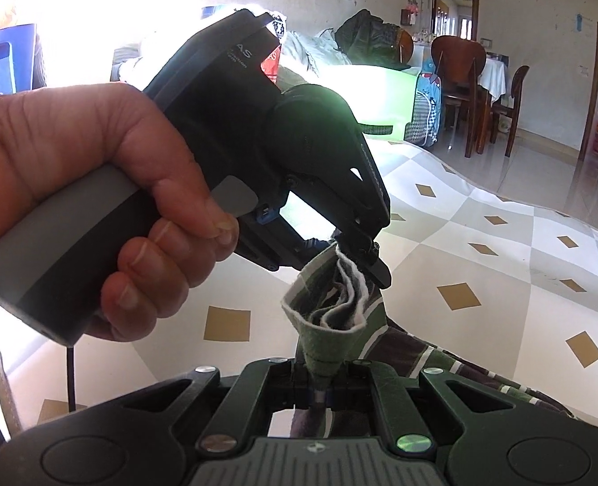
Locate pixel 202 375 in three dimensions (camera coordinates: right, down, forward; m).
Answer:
(-0.026, 0.035, 0.082)

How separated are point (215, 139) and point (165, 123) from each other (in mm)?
37

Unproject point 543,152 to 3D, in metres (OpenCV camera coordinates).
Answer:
(2.652, -1.062, 2.837)

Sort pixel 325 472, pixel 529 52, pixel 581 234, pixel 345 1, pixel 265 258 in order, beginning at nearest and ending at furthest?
1. pixel 325 472
2. pixel 265 258
3. pixel 581 234
4. pixel 345 1
5. pixel 529 52

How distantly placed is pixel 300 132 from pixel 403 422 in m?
0.12

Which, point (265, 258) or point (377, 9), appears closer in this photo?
point (265, 258)

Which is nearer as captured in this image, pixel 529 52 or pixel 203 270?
pixel 203 270

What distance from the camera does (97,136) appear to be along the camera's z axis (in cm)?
9.0

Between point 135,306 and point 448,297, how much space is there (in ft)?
1.09

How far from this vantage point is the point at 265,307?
33.4 centimetres

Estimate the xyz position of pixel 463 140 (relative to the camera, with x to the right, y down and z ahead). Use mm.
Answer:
(1325, -857, 2397)

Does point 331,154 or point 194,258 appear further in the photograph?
point 331,154

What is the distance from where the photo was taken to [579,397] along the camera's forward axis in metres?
0.20

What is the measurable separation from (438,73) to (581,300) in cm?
205.6

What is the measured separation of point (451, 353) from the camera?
10.67 inches

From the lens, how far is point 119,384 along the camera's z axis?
217 millimetres

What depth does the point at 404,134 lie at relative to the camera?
35.13 inches

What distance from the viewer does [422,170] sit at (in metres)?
0.76

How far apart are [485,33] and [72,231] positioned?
487.3cm

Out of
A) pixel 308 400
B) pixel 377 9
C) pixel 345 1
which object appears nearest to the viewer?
pixel 308 400

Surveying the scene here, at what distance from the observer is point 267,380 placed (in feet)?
0.27

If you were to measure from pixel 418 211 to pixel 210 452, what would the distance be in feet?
2.07

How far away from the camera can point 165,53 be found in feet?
2.10
